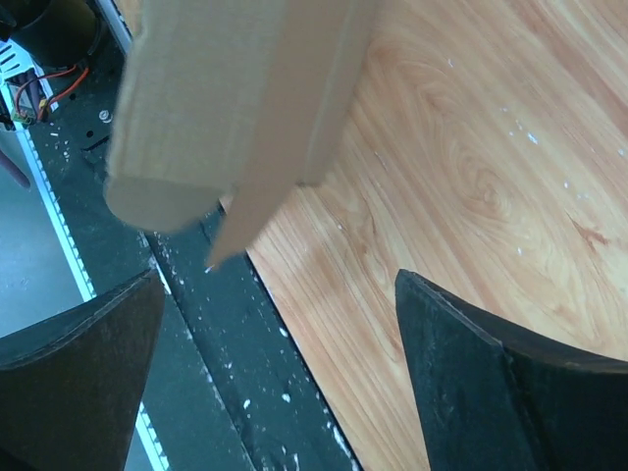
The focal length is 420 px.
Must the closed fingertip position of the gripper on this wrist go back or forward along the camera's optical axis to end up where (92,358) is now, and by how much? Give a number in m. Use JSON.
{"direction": "back", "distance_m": 0.056}

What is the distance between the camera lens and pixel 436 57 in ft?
1.04

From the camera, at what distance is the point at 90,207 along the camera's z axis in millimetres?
324

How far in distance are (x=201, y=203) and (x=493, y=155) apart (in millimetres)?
224

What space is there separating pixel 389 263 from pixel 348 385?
3.43 inches

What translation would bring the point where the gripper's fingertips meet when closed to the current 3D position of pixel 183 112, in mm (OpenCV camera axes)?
(-25, -58, -11)

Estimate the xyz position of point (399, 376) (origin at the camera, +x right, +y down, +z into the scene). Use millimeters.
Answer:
(56, 93, 285)

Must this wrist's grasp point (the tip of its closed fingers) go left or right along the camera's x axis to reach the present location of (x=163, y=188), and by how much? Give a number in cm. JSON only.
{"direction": "left", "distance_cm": 3.5}

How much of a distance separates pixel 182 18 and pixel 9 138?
0.32 m

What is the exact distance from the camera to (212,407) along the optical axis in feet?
0.95

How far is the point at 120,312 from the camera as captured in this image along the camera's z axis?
10.8 centimetres

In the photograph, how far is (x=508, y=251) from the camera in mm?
290

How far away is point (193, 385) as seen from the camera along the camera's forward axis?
29.2 centimetres

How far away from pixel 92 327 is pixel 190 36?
0.09 m

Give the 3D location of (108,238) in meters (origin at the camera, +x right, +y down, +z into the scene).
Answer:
(-0.162, 0.003, 0.318)

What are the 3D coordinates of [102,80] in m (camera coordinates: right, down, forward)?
(-0.180, -0.131, 0.341)

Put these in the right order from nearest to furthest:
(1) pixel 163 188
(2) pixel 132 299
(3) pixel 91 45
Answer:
1. (2) pixel 132 299
2. (1) pixel 163 188
3. (3) pixel 91 45

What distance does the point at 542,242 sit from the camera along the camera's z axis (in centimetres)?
28.9

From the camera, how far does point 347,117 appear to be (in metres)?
0.32

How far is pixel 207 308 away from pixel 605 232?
272mm

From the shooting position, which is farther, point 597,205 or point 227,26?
point 597,205

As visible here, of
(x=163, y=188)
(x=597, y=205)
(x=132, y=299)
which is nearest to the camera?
(x=132, y=299)

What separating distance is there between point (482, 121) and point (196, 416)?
0.29 metres

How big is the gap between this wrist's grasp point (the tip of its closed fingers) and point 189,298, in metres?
0.18

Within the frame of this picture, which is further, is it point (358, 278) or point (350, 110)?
point (350, 110)

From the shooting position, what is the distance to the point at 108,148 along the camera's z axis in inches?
13.05

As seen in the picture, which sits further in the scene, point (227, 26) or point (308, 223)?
point (308, 223)
